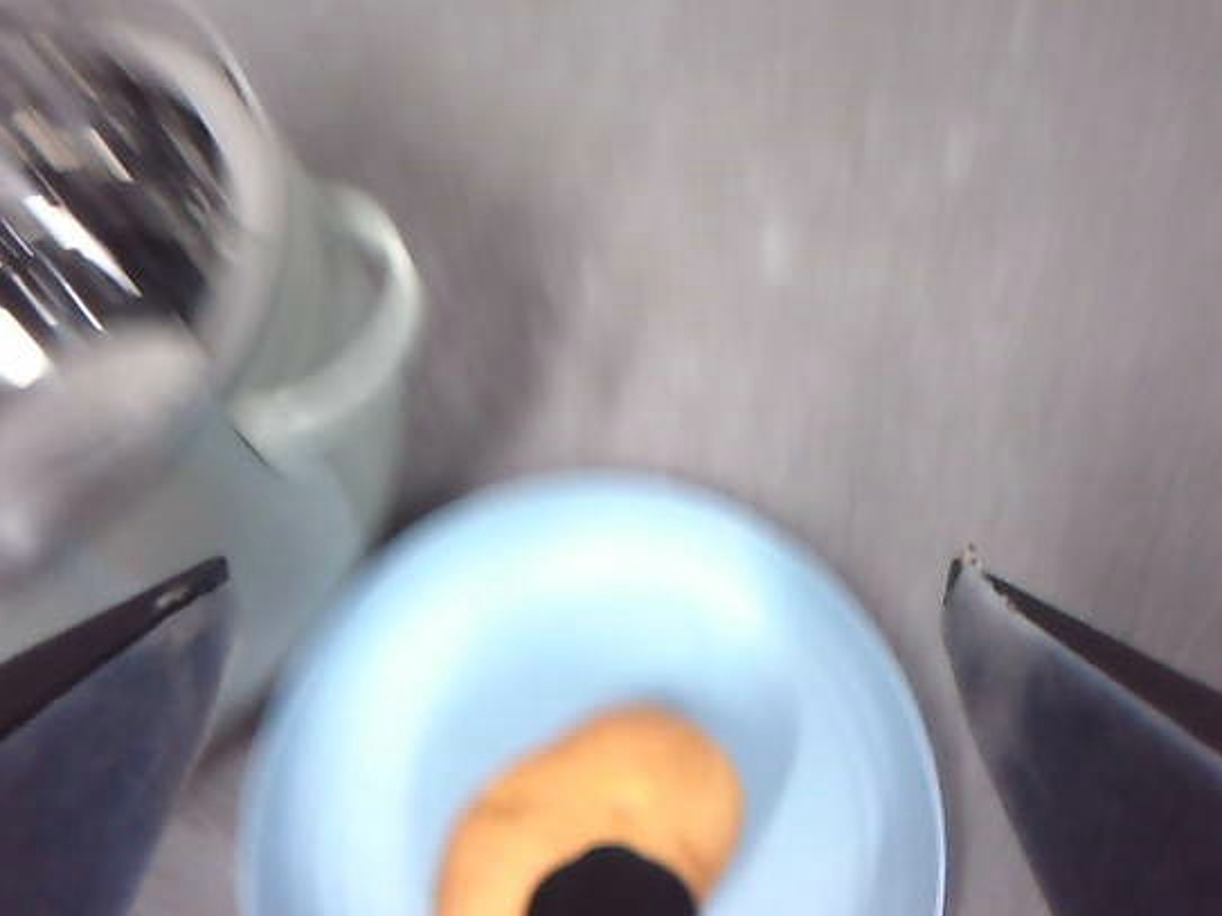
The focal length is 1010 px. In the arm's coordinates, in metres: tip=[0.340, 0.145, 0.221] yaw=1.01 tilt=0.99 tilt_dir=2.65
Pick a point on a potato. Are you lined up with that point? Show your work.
Potato: at (611, 802)
Spot straight below the gripper: (640, 831)
Gap right in the image ≈ -0.006 m
Gap up in the image ≈ 0.007 m
Image right, in the arm's axes = (cos(yaw), sin(yaw)) = (cos(1.01), sin(1.01)) = (0.532, 0.847)
Image up, in the arm's axes = (-sin(yaw), cos(yaw)) = (-0.847, 0.532)
Move = gap right × image right + gap up × image up = -0.006 × (0.532, 0.847) + 0.007 × (-0.847, 0.532) = (-0.009, -0.001) m
New position = tip + move = (0.340, 0.145) + (-0.009, -0.001) = (0.331, 0.144) m
Length of the move = √((-0.009)² + (-0.001)²) = 0.009 m
Lined up (within 0.02 m)? 0.009 < 0.02, so yes
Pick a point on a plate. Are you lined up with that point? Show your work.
Plate: at (599, 599)
Spot straight below the gripper: (640, 831)
Gap right in the image ≈ -0.014 m
Gap up in the image ≈ 0.081 m
Image right, in the arm's axes = (cos(yaw), sin(yaw)) = (cos(1.01), sin(1.01)) = (0.532, 0.847)
Image up, in the arm's axes = (-sin(yaw), cos(yaw)) = (-0.847, 0.532)
Move = gap right × image right + gap up × image up = -0.014 × (0.532, 0.847) + 0.081 × (-0.847, 0.532) = (-0.076, 0.031) m
New position = tip + move = (0.340, 0.145) + (-0.076, 0.031) = (0.264, 0.176) m
Length of the move = √((-0.076)² + 0.031²) = 0.082 m
Lined up (within 0.02 m)? 0.082 ≥ 0.02, so no
